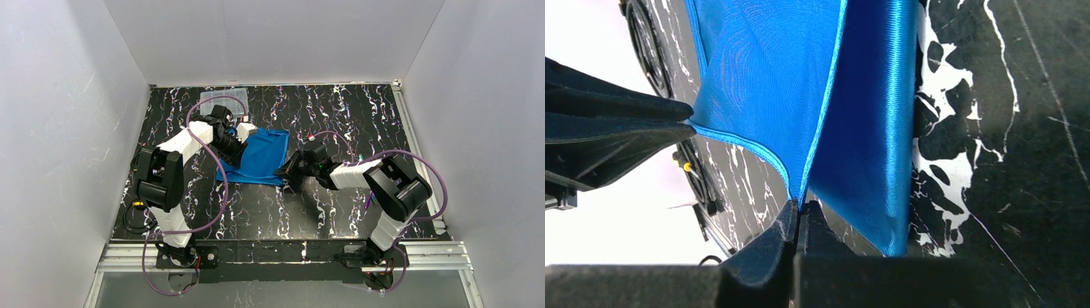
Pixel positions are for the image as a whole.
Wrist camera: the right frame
What's the spatial distance between the surface at (719, 204) and the napkin at (768, 72)? Use a full sentence. Answer: A straight line from the surface at (719, 204) to the napkin at (768, 72) would be 35.8 centimeters long.
Which of the two, the surface at (721, 189) or the napkin at (768, 72), is further from the camera? Use a full sentence. Answer: Looking at the surface at (721, 189) and the napkin at (768, 72), the one further back is the surface at (721, 189).
distance from camera to the surface at (719, 204)? Use a full sentence. Answer: The surface at (719, 204) has a depth from the camera of 50.9 centimeters.
Based on this photo, what's the distance between the surface at (721, 189) and the surface at (563, 107)? Use a full sentence. Answer: The actual distance between the surface at (721, 189) and the surface at (563, 107) is close to 27.0 centimeters.
Need to know how much deeper the surface at (632, 68) is than the surface at (556, 173). Use a full sentence. Answer: The surface at (632, 68) is farther from the camera than the surface at (556, 173) by 39.5 centimeters.
